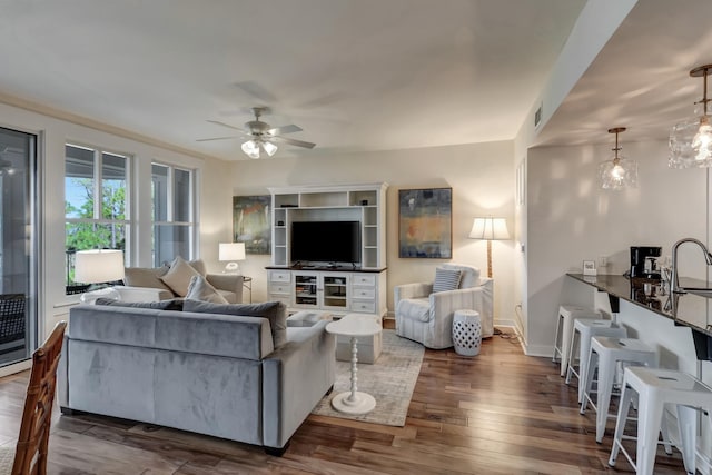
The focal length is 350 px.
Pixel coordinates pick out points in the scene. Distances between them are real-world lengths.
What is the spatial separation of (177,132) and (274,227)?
1888 mm

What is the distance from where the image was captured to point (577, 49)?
203 cm

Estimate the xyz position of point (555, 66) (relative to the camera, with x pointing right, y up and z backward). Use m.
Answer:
(1.49, 1.28, -2.59)

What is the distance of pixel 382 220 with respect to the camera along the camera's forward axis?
5.07 meters

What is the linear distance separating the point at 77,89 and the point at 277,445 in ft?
11.4

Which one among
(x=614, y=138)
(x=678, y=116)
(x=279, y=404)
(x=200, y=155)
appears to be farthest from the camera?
(x=200, y=155)

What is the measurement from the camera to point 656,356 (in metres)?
2.28

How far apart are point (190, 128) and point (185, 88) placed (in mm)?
1310

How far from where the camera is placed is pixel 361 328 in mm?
2555

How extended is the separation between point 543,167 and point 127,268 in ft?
15.4

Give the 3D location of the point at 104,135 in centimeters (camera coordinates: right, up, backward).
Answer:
(-297, 121, -409)

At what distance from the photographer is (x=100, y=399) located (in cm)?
236

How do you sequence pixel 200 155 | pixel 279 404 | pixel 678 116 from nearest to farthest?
pixel 279 404, pixel 678 116, pixel 200 155

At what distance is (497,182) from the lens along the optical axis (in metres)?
4.85

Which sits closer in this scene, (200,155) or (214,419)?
(214,419)

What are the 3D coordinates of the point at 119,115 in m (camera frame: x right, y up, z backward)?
(-2.61, 1.35, -3.83)

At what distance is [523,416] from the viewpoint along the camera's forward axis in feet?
8.16

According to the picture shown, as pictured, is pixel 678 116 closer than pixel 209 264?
Yes

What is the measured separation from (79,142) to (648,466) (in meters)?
5.43

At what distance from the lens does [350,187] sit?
202 inches

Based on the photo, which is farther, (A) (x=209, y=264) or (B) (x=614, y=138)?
(A) (x=209, y=264)

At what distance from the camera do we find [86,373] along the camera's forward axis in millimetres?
2375

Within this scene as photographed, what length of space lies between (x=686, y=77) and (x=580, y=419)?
7.38 feet
